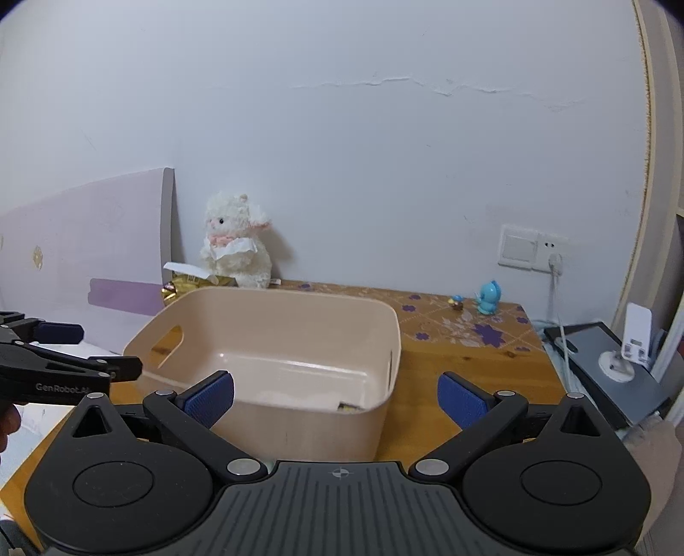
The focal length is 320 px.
**Need the farther of pixel (480, 332) and pixel (432, 474) from the camera.**
Pixel (480, 332).

**How far away does pixel (549, 345) sit from the point where this was shot?**
Roughly 607 mm.

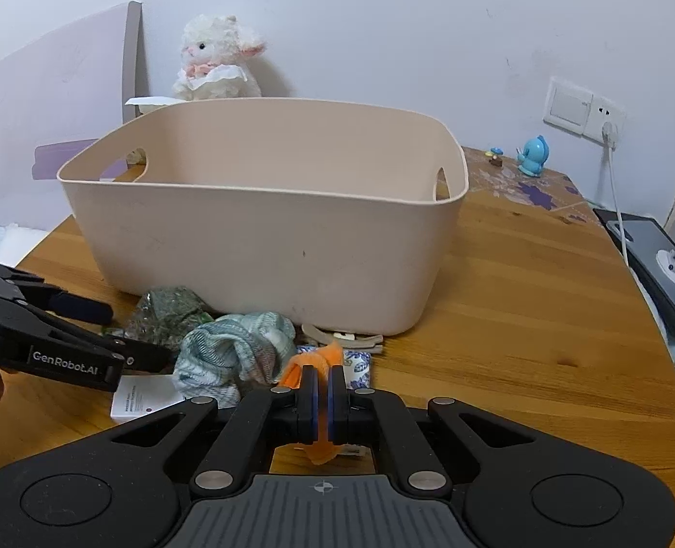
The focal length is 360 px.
**Need the farther of pixel (626, 309) and pixel (567, 142) from the camera.**
Pixel (567, 142).

**How far away does pixel (208, 129) sit from the point where this was shot?**
Roughly 367 mm.

